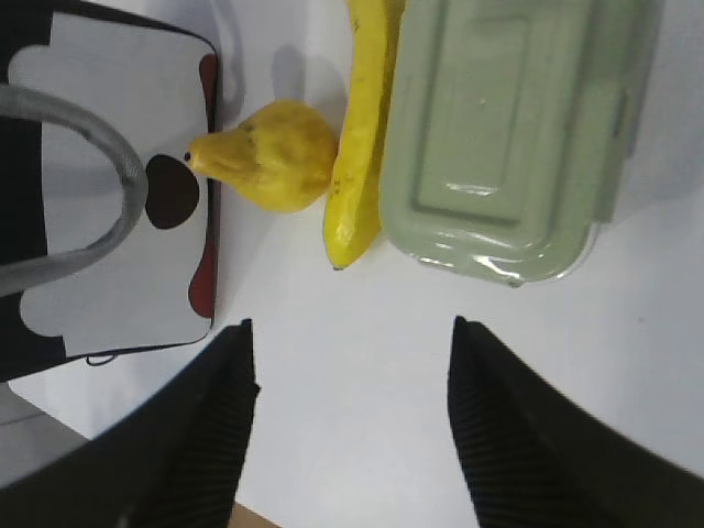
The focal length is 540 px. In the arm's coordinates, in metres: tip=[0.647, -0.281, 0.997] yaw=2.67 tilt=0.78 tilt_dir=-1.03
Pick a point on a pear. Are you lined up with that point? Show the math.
Pear: pixel (270, 153)
Going straight down, the gripper lands at: (583, 281)
Offset right in the image ≈ -0.160 m
Offset up in the image ≈ 0.070 m
Image right, in the arm's axes = (cos(yaw), sin(yaw)) = (cos(2.67), sin(2.67)) = (-0.891, 0.454)
Image up, in the arm's axes = (-sin(yaw), cos(yaw)) = (-0.454, -0.891)
Move = offset right × image right + offset up × image up = -0.160 × (-0.891, 0.454) + 0.070 × (-0.454, -0.891) = (0.111, -0.135) m
New position = tip + move = (0.647, -0.281) + (0.111, -0.135) = (0.758, -0.416) m
Distance to move = √(0.111² + (-0.135)²) = 0.175 m
Lined up (within 0.02 m)? 0.175 ≥ 0.02, so no
